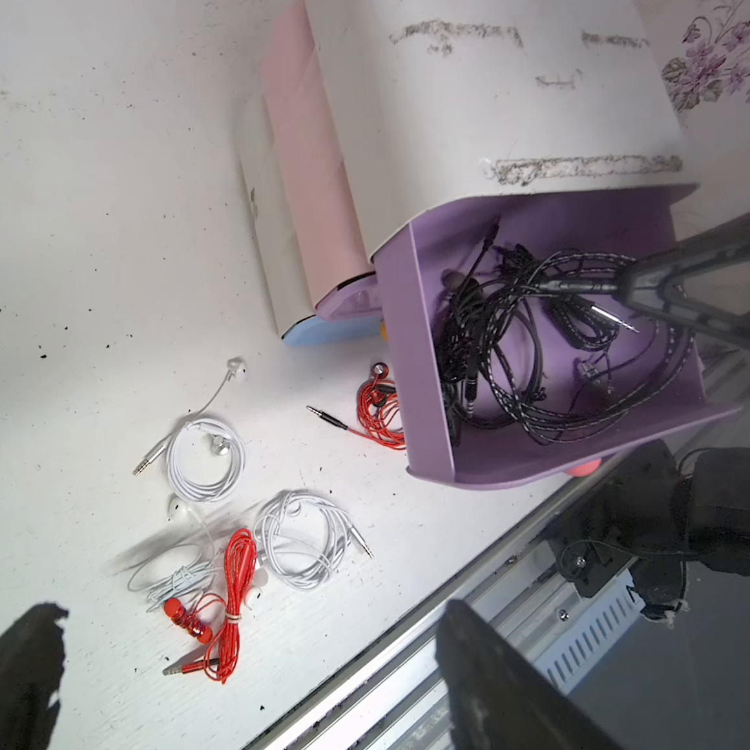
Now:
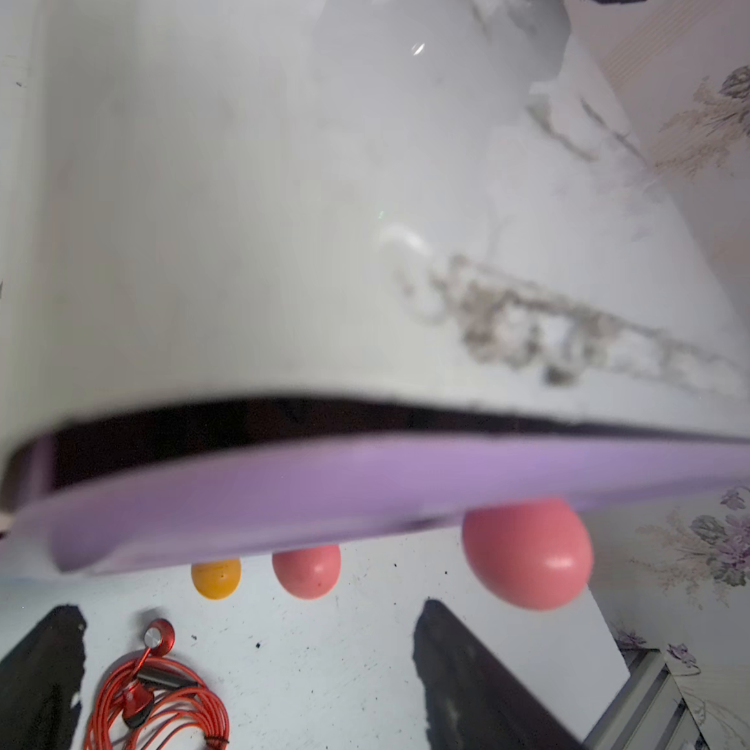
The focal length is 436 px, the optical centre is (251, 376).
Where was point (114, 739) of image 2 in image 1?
[371, 414]
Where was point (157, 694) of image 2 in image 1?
[387, 395]
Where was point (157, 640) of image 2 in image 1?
[380, 371]
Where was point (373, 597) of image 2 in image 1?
hidden
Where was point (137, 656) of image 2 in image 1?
[370, 381]
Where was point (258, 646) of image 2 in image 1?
hidden
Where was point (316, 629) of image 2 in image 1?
hidden
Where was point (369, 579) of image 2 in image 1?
hidden
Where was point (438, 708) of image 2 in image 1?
on the gripper
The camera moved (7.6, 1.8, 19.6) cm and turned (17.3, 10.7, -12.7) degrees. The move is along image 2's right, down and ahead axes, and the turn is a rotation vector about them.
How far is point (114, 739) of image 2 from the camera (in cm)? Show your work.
In image 1: (371, 414)
Lens distortion: small, but non-square pixels can throw off triangulation
Depth by eye ≈ 19.6 cm
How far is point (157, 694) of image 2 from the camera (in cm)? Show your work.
In image 1: (387, 395)
Lens distortion: small, but non-square pixels can throw off triangulation
Depth by eye ≈ 20.9 cm
